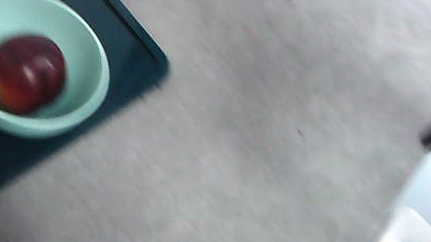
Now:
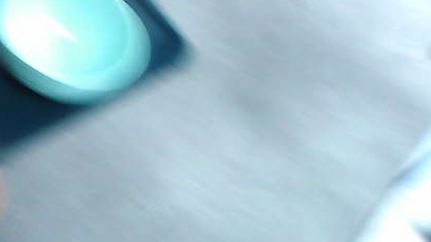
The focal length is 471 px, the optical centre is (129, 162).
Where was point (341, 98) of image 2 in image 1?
[335, 109]
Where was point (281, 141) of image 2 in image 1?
[268, 163]
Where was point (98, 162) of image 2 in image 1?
[73, 201]
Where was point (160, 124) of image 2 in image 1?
[140, 153]
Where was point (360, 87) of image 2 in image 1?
[355, 96]
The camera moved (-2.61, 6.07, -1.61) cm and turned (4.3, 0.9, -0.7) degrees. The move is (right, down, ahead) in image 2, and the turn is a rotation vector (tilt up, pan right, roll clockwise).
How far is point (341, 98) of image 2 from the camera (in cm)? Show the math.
Match in image 1: (335, 109)
Lens distortion: small
With the camera's turn undone = (335, 109) rotated by (-4.3, -0.9, 0.7) degrees = (326, 147)
Shift in y = 147 - 98 = 49 px
Pixels from centre = 147 - 162 = -15 px
Depth = (focal length · move down - pixels from centre · move ahead) / shift = (471 · 6.07 - (-15) · (-1.61)) / 49 = (2858.97 - 24.15) / 49 = 2834.82 / 49 = 57.9 cm
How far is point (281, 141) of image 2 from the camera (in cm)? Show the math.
Match in image 1: (268, 163)
Lens distortion: small
With the camera's turn undone = (268, 163) rotated by (-4.3, -0.9, 0.7) degrees = (260, 200)
Shift in y = 200 - 141 = 59 px
Pixels from centre = 200 - 162 = 38 px
Depth = (focal length · move down - pixels from centre · move ahead) / shift = (471 · 6.07 - 38 · (-1.61)) / 59 = (2858.97 - (-61.18)) / 59 = 2920.15 / 59 = 49.5 cm
